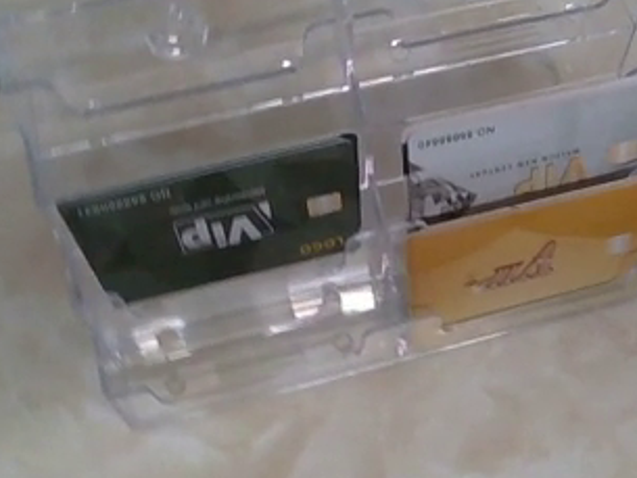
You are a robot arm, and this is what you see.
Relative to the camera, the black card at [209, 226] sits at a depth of 0.26 metres.
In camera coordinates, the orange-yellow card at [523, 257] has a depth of 0.28 metres.
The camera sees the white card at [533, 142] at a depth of 0.26 metres.
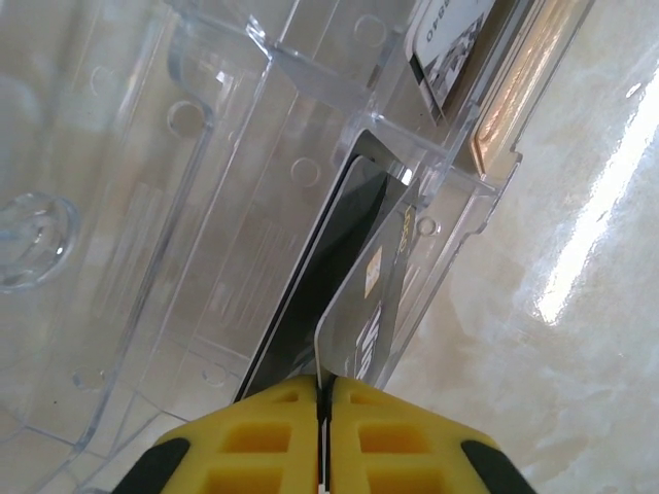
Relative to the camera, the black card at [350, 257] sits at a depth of 0.09 metres.
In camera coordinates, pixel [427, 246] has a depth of 0.15 metres.
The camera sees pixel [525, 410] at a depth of 0.17 metres.
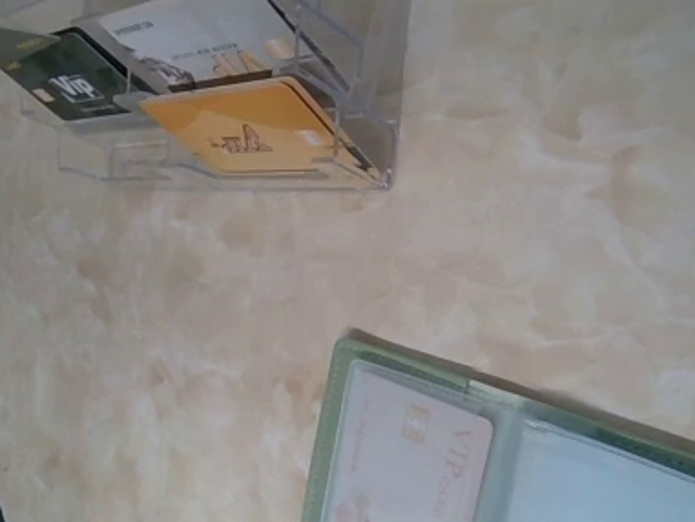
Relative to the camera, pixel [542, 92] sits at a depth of 0.22 metres.
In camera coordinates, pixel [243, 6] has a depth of 0.22 metres.
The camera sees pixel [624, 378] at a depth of 0.20 metres.
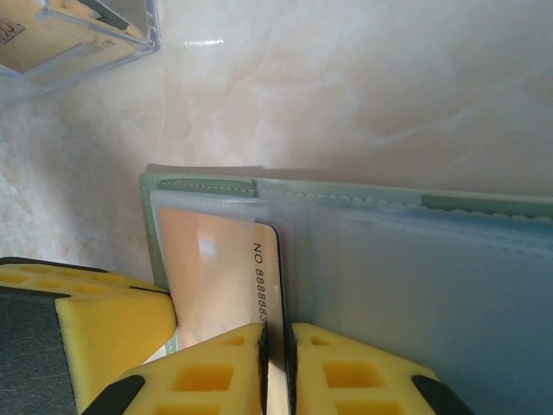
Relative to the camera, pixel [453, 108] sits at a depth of 0.06 metres.
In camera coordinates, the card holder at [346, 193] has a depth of 0.08 metres.
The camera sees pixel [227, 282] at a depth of 0.11 metres.
